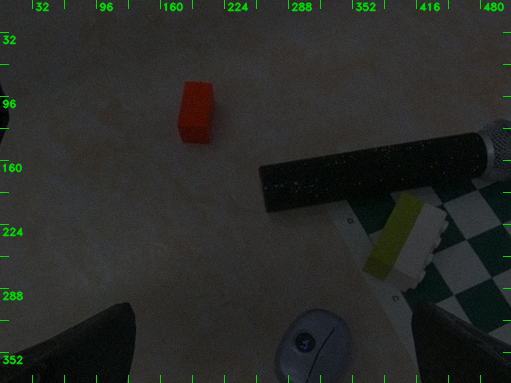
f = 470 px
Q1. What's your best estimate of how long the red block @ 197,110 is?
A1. Approx. 56 mm

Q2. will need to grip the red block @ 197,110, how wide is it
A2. Approx. 30 mm

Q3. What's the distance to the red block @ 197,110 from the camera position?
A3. Approx. 402 mm

